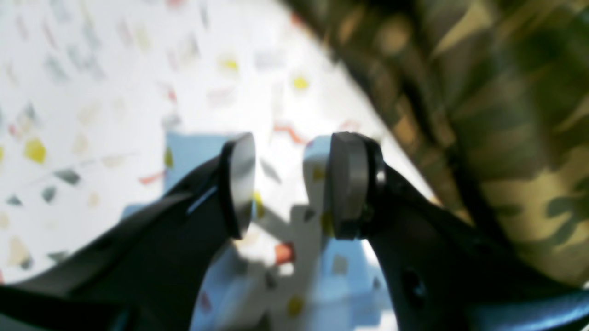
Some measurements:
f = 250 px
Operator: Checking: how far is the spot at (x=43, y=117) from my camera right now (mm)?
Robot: Maybe 111 millimeters.
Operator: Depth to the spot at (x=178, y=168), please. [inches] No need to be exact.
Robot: I'd say 4 inches.
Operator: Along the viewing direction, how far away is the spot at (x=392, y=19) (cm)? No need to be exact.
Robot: 12 centimeters.
